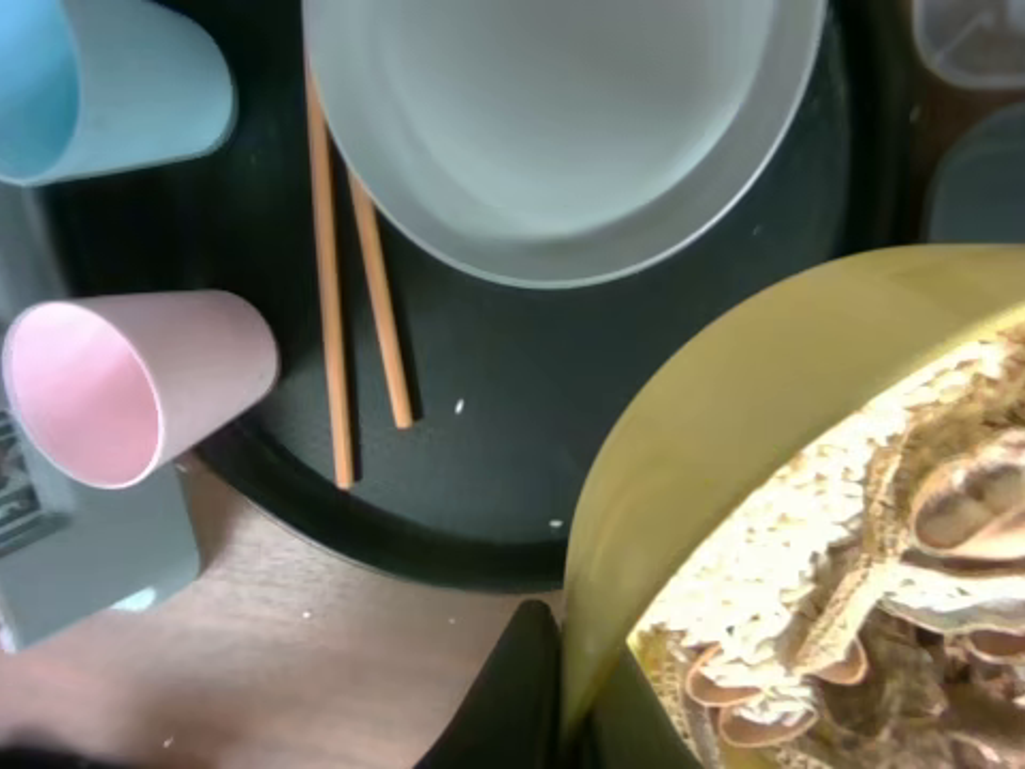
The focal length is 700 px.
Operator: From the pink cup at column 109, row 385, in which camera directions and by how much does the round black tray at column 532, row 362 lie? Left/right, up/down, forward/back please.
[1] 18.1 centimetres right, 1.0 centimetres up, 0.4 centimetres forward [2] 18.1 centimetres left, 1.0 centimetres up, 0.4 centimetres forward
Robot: 1
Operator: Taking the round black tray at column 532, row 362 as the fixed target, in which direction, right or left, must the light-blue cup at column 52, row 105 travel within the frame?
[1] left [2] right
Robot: 2
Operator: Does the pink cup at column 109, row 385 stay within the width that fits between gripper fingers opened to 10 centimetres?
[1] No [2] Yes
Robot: 2
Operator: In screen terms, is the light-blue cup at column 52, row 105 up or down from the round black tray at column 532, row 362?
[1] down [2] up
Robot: 2
